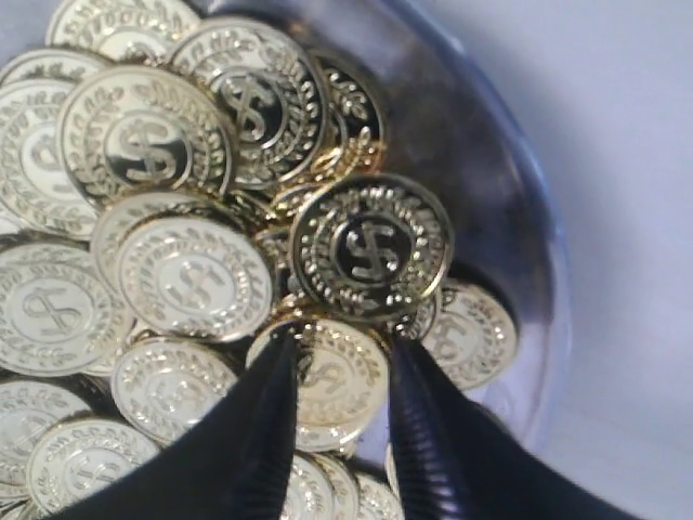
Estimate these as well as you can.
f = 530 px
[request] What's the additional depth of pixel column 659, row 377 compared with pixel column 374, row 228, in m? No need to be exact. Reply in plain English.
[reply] My estimate is 0.03 metres.
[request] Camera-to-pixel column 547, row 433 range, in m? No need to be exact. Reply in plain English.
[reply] About 0.15 metres.
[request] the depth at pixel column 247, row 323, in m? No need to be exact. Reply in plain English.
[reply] About 0.12 metres from the camera.
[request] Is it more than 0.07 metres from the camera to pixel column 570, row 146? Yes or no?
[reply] yes
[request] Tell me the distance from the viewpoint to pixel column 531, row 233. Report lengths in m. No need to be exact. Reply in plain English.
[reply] 0.12 metres, roughly.
